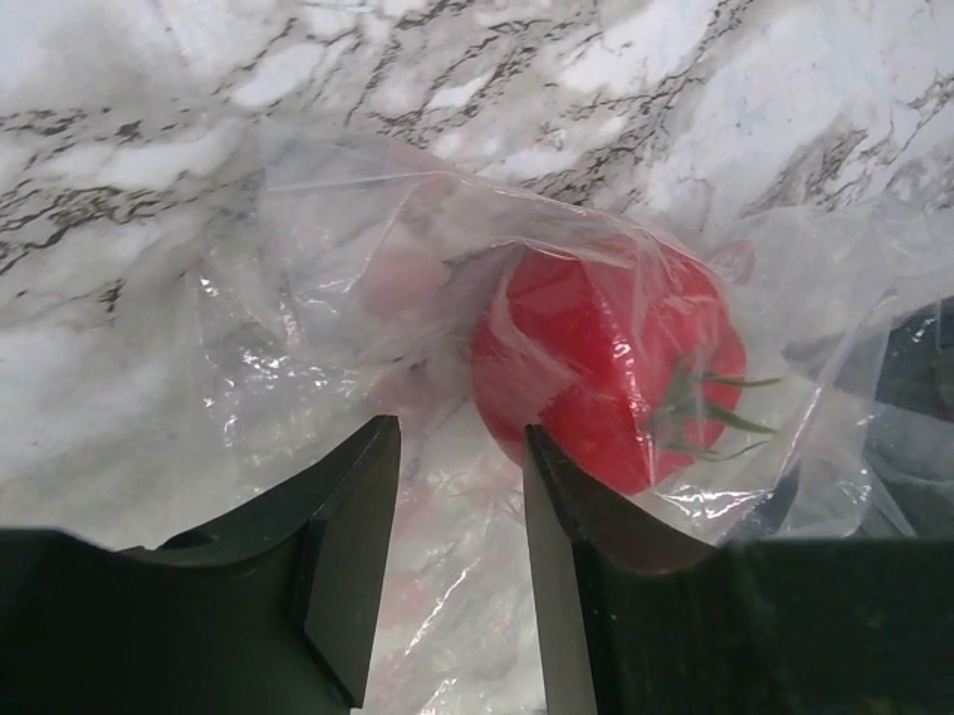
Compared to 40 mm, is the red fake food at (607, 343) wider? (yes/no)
yes

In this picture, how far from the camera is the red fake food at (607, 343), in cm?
roughly 15 cm

